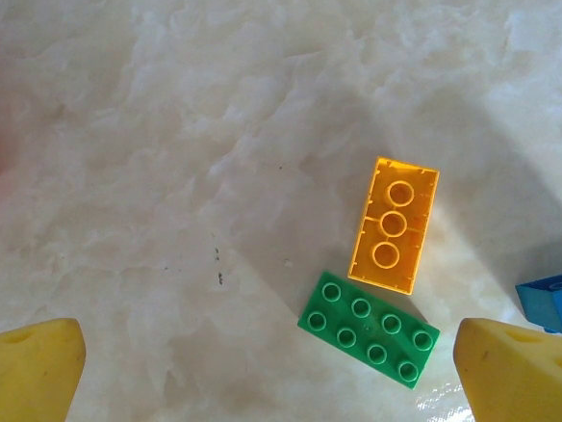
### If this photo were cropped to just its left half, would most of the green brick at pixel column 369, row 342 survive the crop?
no

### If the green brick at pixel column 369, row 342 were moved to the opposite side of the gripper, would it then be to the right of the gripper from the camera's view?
no

